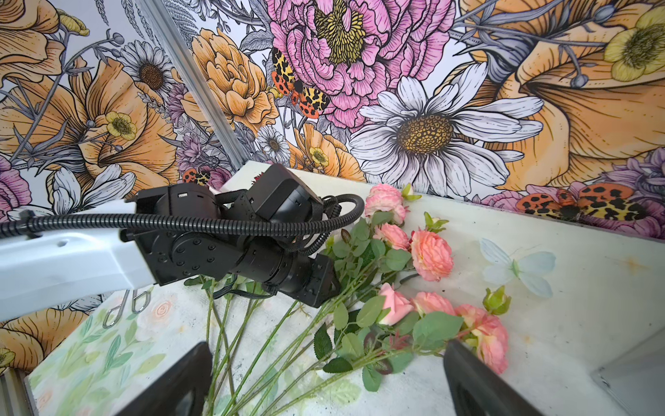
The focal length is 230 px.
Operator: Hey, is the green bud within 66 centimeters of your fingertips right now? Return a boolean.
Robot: true
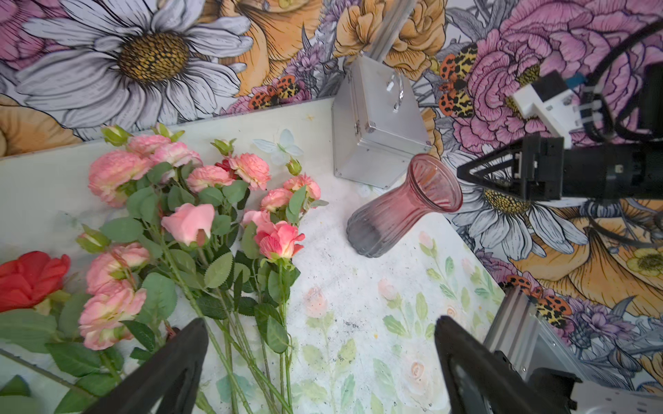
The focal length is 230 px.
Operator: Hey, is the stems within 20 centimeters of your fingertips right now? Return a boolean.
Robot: false
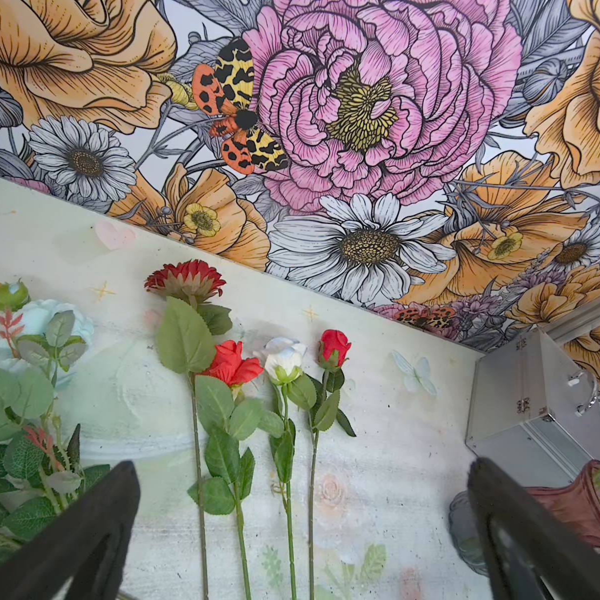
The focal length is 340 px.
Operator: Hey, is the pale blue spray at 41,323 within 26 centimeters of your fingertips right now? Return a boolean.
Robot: false
